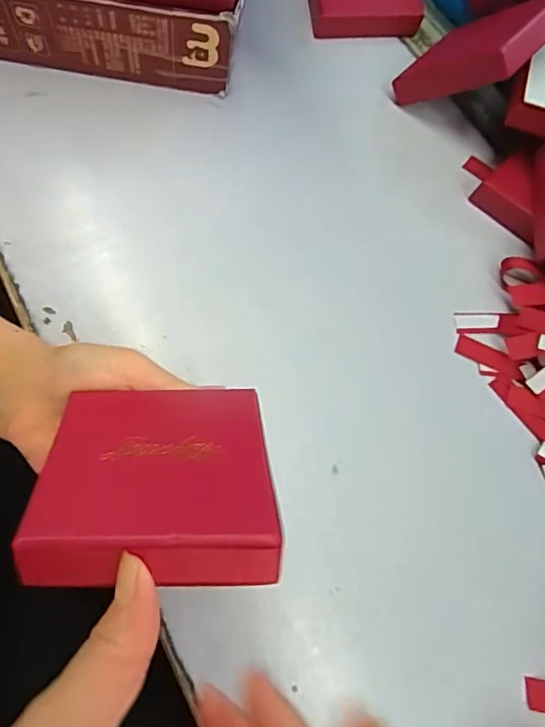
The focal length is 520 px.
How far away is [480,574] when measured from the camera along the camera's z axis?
13.94 inches

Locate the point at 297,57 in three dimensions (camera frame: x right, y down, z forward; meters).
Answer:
(0.015, -0.269, 0.431)

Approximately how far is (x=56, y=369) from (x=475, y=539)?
279 millimetres

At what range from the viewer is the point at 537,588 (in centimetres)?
35.3

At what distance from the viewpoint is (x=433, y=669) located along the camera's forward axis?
33.1 centimetres

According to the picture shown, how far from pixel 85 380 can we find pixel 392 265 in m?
0.247

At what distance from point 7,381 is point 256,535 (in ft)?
0.523

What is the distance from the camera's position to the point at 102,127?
39.2 centimetres

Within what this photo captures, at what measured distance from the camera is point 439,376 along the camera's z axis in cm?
38.5

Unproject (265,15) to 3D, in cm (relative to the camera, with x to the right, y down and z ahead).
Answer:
(-1.3, -31.2, 43.2)

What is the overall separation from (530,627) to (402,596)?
2.80 inches

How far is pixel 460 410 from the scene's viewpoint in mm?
382

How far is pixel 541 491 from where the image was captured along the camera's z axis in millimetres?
368

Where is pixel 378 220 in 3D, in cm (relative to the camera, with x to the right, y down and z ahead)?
(7.3, -11.4, 40.2)

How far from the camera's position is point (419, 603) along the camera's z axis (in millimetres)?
346

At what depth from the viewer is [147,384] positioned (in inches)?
9.72

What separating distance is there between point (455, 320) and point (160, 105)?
0.288 meters

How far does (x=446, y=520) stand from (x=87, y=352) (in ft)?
0.837
